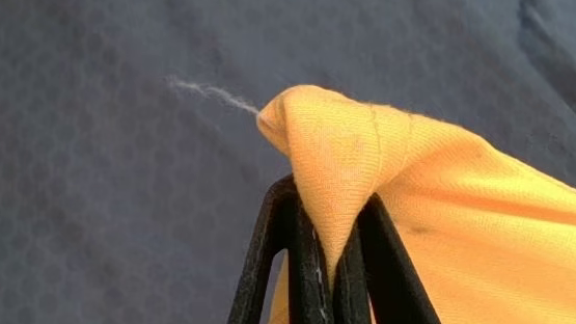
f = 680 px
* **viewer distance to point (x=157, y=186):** 0.212 m
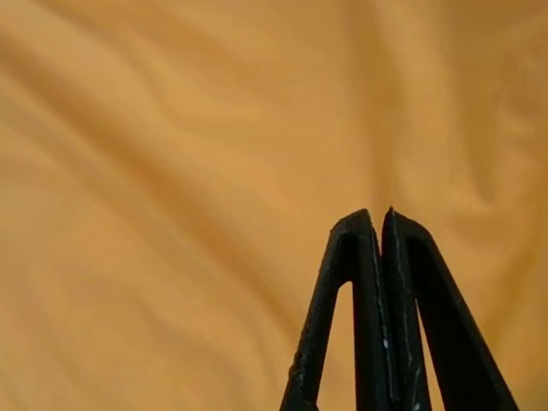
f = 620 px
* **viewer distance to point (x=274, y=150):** 0.213 m
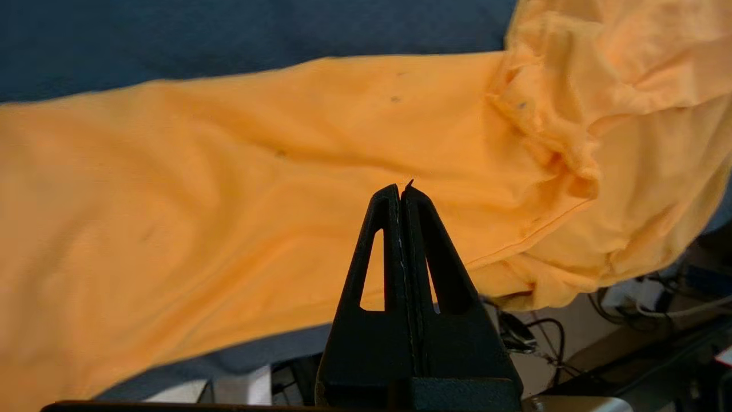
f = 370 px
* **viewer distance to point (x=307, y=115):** 0.190 m
